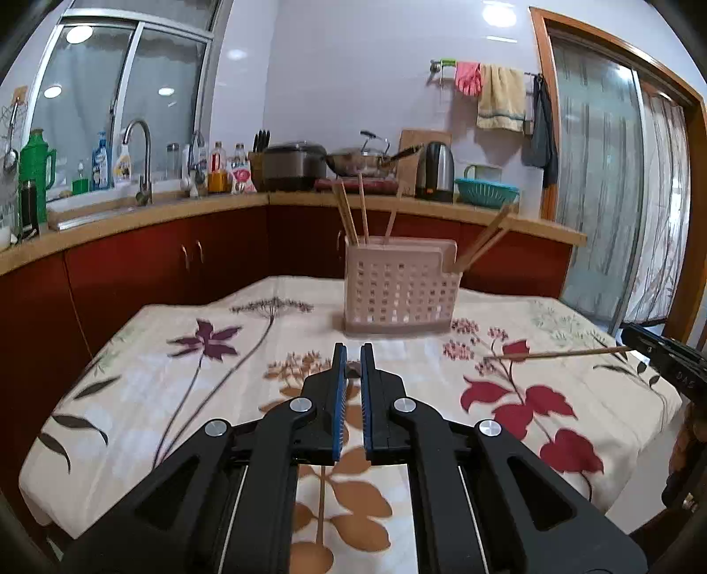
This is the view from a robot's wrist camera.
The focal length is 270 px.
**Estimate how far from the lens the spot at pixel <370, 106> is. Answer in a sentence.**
Its depth is about 49.4 in.

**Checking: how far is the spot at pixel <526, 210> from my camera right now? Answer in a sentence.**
The spot at pixel <526, 210> sits about 37.6 in away.

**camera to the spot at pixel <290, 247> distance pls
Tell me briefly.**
41.0 in or so.

